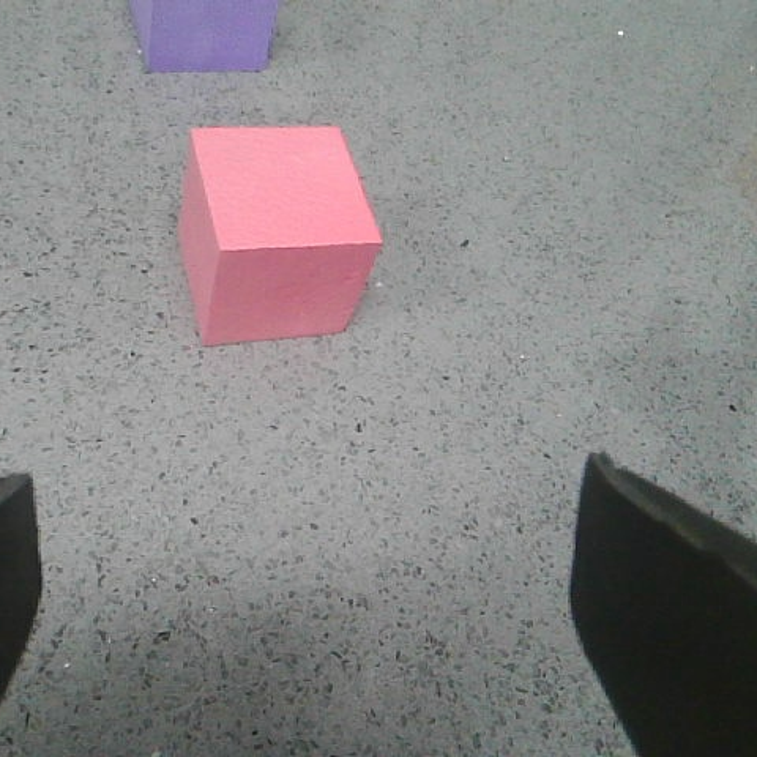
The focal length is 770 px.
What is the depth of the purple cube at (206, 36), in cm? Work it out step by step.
True size ≈ 6.5 cm
Edge pixels: (137, 36), (272, 36)
Apparent size = 272 - 137 = 135 px
Distance = focal length * true size / apparent size = 770 * 6.5 / 135 = 37.1 cm
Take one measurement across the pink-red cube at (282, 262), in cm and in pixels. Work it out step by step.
True size ≈ 8.1 cm
Edge pixels: (270, 127), (290, 337)
Apparent size = sqrt((290 - 270)^2 + (337 - 127)^2) = 211 px
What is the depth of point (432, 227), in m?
0.36
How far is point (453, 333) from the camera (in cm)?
33.0
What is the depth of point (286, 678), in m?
0.24
